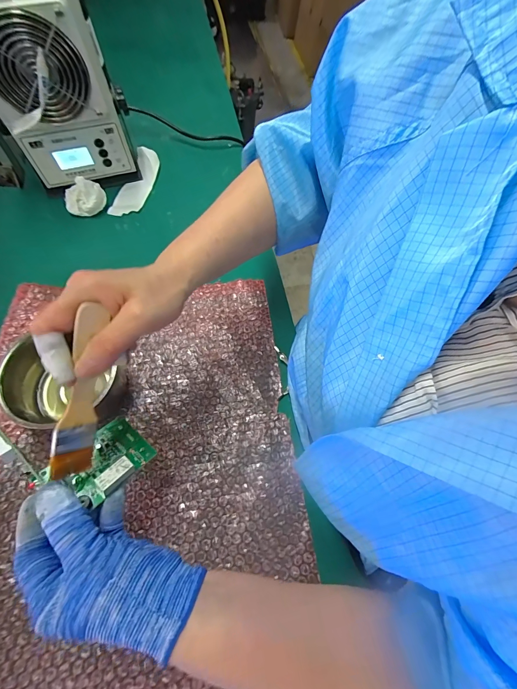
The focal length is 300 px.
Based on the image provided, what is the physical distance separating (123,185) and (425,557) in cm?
65.2

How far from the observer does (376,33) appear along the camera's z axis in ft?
0.64

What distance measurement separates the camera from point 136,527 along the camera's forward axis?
1.100 ft

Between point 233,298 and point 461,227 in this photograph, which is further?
point 233,298

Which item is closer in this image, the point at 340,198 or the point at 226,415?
the point at 340,198

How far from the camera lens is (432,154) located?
6.10 inches

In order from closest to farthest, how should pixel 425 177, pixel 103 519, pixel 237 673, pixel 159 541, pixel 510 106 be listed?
pixel 510 106 → pixel 425 177 → pixel 237 673 → pixel 103 519 → pixel 159 541

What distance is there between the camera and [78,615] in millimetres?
185

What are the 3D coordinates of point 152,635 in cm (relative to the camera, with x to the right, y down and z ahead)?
(-6.4, 17.5, 18.3)

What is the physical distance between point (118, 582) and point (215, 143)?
67.9cm

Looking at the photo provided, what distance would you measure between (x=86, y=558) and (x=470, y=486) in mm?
220

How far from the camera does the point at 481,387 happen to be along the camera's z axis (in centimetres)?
14.0

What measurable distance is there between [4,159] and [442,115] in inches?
25.53

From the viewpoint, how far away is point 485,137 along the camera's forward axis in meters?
0.14

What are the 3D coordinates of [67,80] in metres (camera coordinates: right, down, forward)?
(-0.251, -0.348, 0.400)

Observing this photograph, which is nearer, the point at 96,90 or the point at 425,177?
the point at 425,177

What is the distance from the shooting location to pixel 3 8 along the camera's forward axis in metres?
0.33

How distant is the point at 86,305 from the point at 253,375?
248mm

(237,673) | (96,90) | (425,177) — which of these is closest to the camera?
(425,177)

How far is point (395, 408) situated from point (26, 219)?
2.092ft

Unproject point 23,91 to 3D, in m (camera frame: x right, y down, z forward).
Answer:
(-0.305, -0.327, 0.393)

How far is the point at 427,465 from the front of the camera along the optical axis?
0.13 metres

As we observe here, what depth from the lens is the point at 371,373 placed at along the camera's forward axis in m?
0.18
